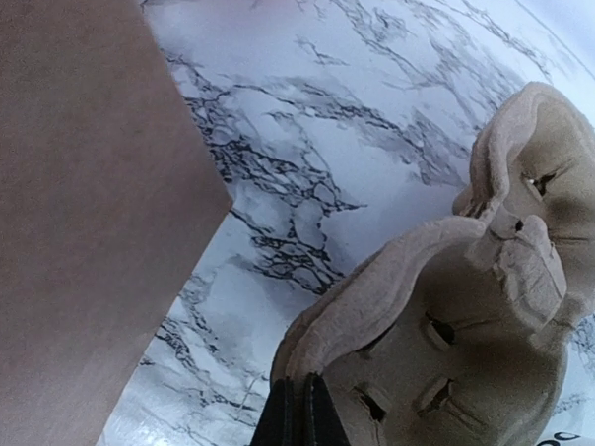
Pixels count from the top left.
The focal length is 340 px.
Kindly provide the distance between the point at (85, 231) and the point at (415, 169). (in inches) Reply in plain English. About 6.5 in.
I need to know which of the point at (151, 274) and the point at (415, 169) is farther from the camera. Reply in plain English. Looks like the point at (415, 169).
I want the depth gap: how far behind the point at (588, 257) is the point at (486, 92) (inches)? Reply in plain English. The point at (486, 92) is 2.8 in farther back.
